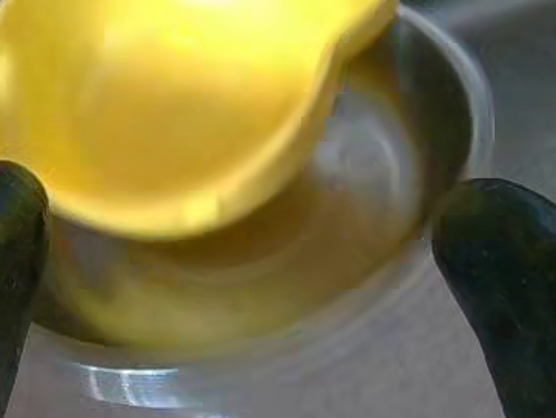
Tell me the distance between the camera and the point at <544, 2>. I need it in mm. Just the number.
443

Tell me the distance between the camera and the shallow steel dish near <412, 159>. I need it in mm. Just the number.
191

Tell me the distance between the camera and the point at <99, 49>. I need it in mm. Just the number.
180

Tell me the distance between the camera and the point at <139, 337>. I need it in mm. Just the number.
161

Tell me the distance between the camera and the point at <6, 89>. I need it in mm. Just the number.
164

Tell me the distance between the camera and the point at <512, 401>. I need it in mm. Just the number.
88

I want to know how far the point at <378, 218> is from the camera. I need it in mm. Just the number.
184

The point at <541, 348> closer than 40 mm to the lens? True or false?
False

